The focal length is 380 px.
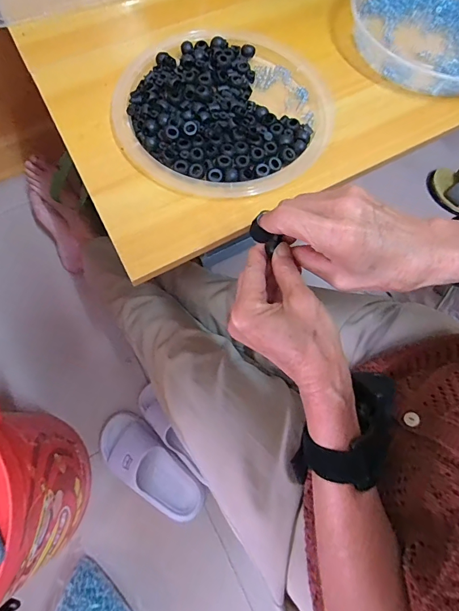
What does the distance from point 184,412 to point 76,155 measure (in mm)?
325

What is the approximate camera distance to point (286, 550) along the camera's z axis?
0.382 m

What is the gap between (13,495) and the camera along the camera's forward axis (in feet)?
1.485

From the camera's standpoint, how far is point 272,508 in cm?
39.2

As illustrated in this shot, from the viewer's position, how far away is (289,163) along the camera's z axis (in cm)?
38.1

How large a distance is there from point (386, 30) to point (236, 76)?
0.726 ft

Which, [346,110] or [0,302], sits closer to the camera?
[346,110]

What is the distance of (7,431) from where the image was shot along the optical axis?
1.691 feet

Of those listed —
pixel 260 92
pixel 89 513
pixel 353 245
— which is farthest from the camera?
pixel 89 513

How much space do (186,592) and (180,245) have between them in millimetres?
671

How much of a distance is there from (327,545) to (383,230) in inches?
8.37

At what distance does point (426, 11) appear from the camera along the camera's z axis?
470mm

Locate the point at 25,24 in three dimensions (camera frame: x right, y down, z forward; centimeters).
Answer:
(-25.5, -35.3, 41.4)

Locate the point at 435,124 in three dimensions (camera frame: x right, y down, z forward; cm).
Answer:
(23.7, -21.3, 43.0)

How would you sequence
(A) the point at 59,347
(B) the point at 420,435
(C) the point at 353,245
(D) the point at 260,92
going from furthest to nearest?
(A) the point at 59,347 > (D) the point at 260,92 > (B) the point at 420,435 > (C) the point at 353,245

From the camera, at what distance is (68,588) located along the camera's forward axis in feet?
2.233

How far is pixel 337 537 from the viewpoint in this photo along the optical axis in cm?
28.1

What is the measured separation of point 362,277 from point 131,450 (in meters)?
0.599

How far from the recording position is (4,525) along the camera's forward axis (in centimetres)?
43.3

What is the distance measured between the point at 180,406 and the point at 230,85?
0.388 meters

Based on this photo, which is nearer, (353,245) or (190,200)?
(353,245)

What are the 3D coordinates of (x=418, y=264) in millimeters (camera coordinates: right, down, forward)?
(126, -30, 263)

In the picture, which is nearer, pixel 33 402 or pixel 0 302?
pixel 33 402
